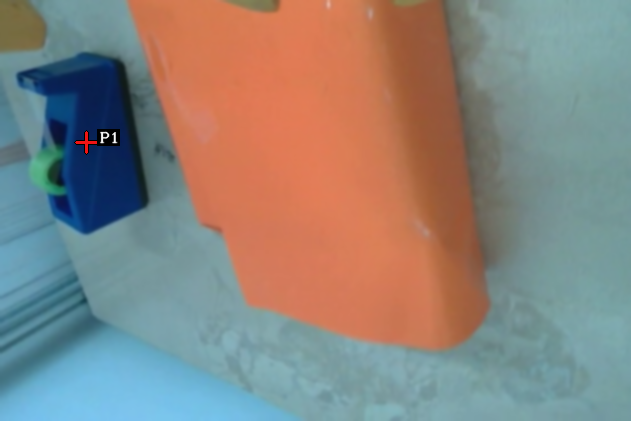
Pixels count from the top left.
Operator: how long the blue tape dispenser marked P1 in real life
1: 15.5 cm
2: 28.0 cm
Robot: 1: 15.5 cm
